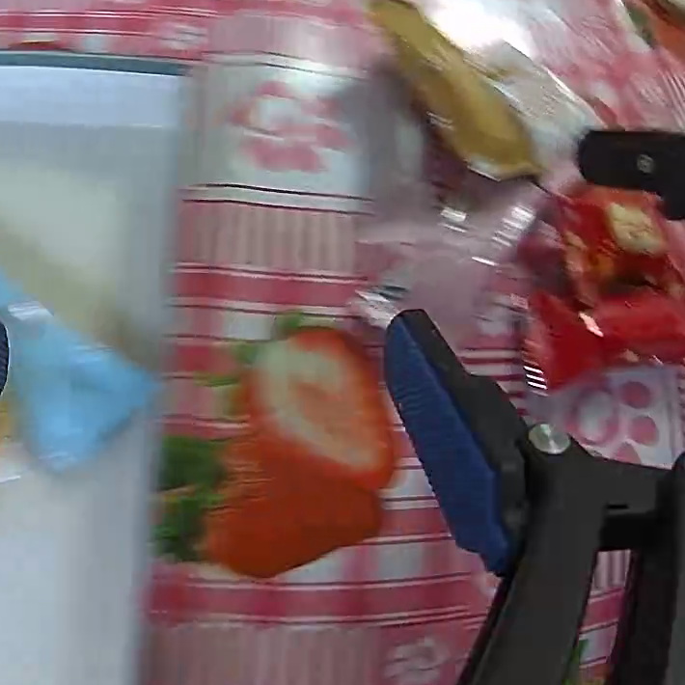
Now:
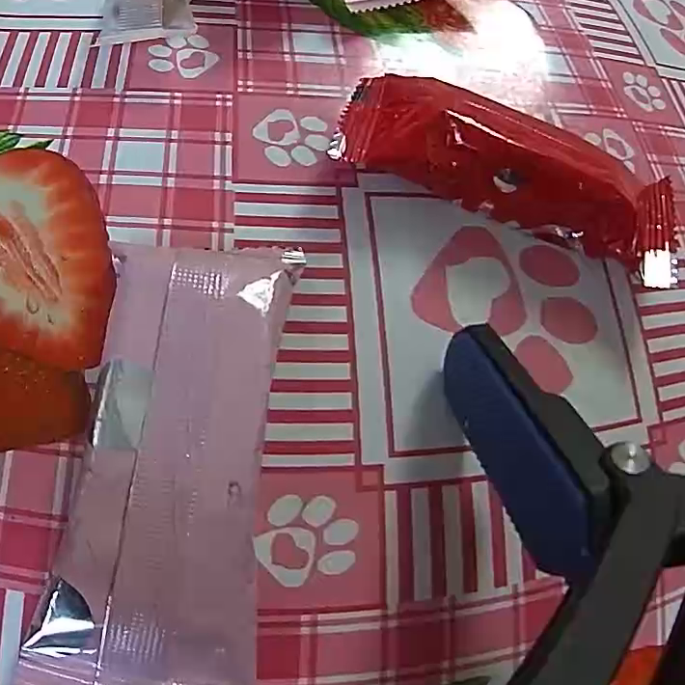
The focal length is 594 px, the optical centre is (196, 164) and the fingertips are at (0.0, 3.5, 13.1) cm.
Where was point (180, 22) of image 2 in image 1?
[427, 223]
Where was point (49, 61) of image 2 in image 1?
[316, 241]
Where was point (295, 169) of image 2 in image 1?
[499, 337]
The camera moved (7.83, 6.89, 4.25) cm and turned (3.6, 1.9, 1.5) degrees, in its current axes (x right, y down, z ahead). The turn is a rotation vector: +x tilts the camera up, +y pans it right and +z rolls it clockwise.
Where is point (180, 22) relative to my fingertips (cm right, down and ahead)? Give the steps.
Same point in image 1: (427, 223)
Lens distortion: small
Corrected for the turn = (427, 223) rotated by (-3.6, -1.9, -1.5) degrees = (408, 254)
Shift in y = 254 - 22 = 232 px
Pixels from centre = 254 - 164 = 90 px
Depth = (focal length * move down - pixels from centre * move ahead) / shift = (594 * 6.89 - 90 * 4.25) / 232 = (4092.66 - 382.5) / 232 = 3710.16 / 232 = 16.0 cm
Right of the camera = (x - centre x) * depth / focal length = (180 - 196) * 16.0 / 594 = -0.4 cm
Down from the camera = (y - centre y) * depth / focal length = (22 - 164) * 16.0 / 594 = -3.8 cm
Offset = (right, down, depth) - fingertips = (-0.4, -3.8, 16.0) - (0.0, 3.5, 13.1) = (-0.4, -7.3, 2.9) cm
Is that point where the fingertips would close? no
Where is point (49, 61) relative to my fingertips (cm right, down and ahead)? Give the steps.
Same point in image 1: (316, 241)
Lens distortion: small
Corrected for the turn = (316, 241) rotated by (-3.6, -1.9, -1.5) degrees = (299, 276)
Shift in x = 299 - 49 = 250 px
Pixels from centre = 299 - 196 = 103 px
Depth = (focal length * move right - pixels from centre * move ahead) / shift = (594 * 7.83 - 103 * 4.25) / 250 = (4651.02 - 437.75) / 250 = 4213.27 / 250 = 16.9 cm
Right of the camera ~ -4.3 cm
Down from the camera ~ -3.0 cm
Offset = (right, down, depth) - fingertips = (-4.3, -3.0, 16.9) - (0.0, 3.5, 13.1) = (-4.3, -6.5, 3.8) cm
Is that point where the fingertips would close? no
